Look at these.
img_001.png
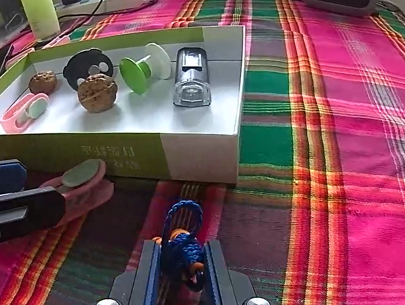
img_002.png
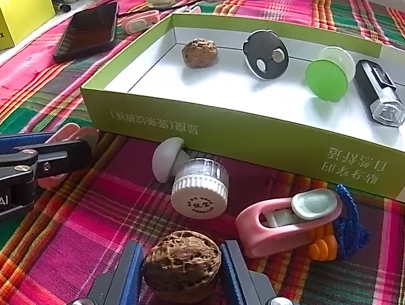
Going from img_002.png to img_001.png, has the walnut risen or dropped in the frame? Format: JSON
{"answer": "risen"}

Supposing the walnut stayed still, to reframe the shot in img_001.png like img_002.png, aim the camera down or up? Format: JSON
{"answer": "up"}

